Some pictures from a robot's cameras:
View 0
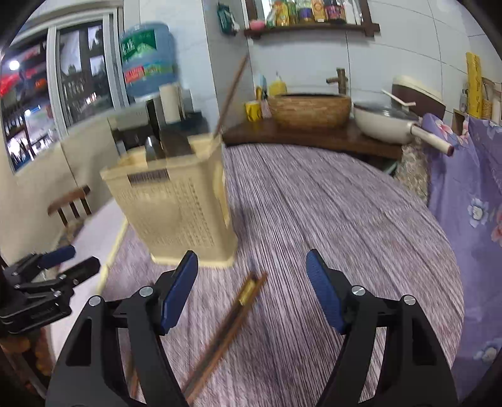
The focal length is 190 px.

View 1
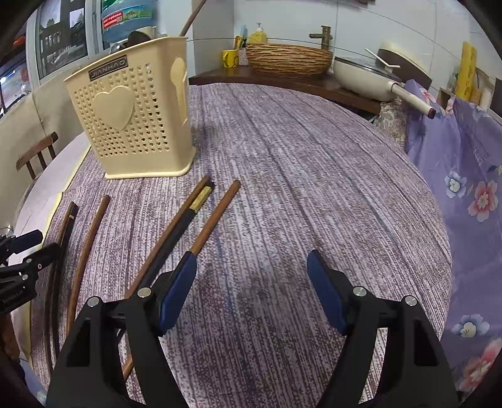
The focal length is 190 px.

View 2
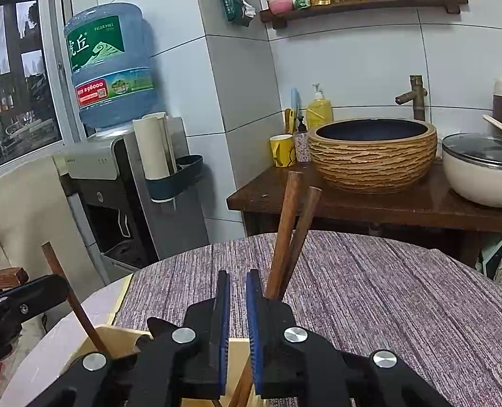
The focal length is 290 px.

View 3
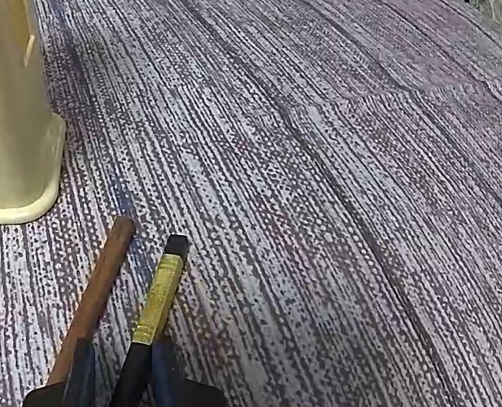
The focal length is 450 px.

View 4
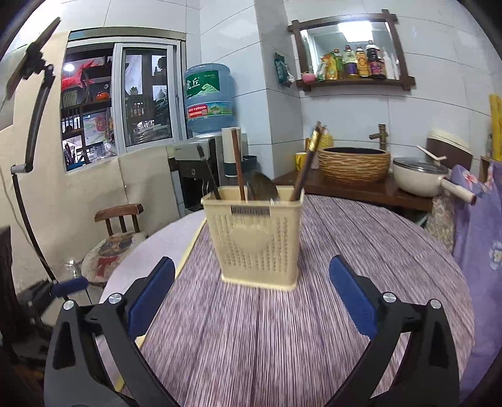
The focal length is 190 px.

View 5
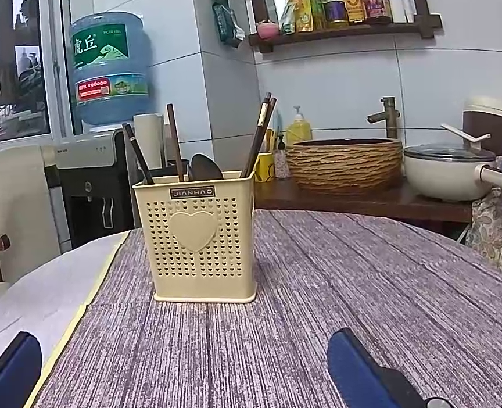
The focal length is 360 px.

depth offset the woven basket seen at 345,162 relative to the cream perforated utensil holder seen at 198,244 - 0.541 m
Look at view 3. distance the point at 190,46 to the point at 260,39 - 0.045 m
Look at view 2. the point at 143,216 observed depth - 0.792 m
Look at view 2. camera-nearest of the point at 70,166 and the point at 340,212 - The point at 340,212
